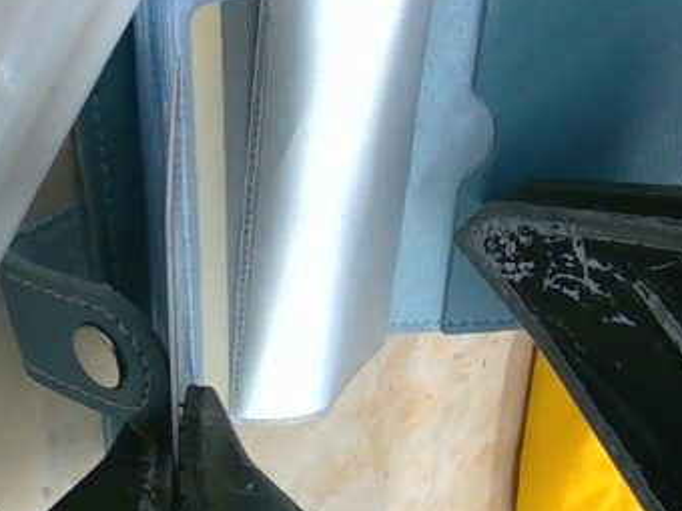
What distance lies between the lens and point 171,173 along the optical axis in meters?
0.136

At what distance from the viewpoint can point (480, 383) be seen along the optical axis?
29.9 centimetres

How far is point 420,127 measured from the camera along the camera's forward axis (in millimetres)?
196

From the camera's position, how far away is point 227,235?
15.8cm

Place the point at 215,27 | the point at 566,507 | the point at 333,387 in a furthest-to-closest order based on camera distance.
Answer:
1. the point at 566,507
2. the point at 333,387
3. the point at 215,27

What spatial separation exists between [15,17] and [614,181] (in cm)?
15.1

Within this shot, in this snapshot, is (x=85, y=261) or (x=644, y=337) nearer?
(x=85, y=261)

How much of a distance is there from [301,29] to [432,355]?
0.142 meters

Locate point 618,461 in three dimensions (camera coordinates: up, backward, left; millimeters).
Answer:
(-40, -175, -52)

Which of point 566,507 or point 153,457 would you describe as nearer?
point 153,457

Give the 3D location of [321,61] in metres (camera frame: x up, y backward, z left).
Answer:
(0.033, -0.151, 0.004)

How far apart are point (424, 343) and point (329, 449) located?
45 millimetres

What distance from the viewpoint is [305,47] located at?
0.149m

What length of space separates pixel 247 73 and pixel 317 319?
0.170ft

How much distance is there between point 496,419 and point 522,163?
5.45 inches

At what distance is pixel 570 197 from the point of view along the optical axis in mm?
200

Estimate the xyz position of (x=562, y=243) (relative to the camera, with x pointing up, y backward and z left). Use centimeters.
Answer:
(0.2, -17.8, -4.2)

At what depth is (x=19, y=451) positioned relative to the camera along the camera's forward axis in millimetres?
149

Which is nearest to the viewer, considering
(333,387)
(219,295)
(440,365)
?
(219,295)

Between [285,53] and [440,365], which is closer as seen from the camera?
[285,53]

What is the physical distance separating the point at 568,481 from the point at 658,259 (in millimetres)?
177

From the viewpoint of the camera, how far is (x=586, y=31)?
198 mm

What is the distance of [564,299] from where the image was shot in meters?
0.181
